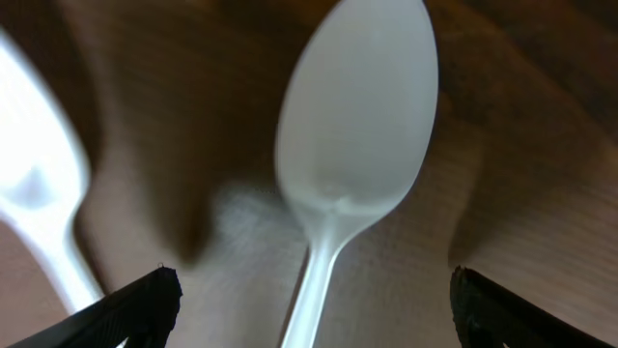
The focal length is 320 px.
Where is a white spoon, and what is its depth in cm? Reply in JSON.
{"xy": [357, 121], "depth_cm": 8.1}
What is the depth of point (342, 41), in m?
0.07
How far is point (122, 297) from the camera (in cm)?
7.3
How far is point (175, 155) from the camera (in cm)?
8.5
